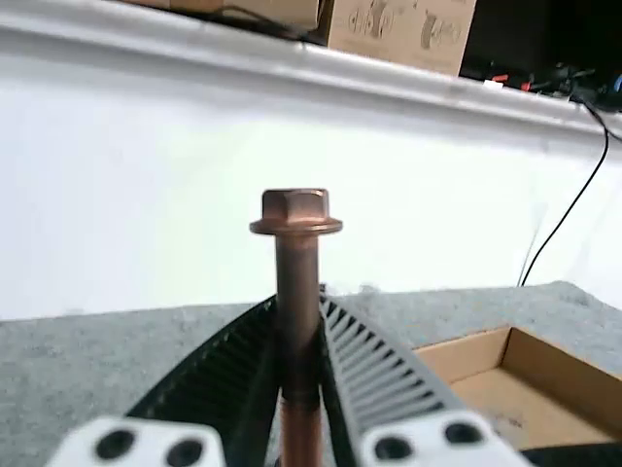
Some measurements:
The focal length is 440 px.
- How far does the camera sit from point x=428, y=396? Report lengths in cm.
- 8.4 cm
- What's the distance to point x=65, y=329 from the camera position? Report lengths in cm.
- 39.6 cm
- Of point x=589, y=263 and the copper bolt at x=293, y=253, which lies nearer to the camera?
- The copper bolt at x=293, y=253
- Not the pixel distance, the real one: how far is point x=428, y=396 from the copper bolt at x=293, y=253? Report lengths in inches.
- 1.7 in
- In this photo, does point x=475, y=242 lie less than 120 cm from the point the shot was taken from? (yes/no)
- Yes
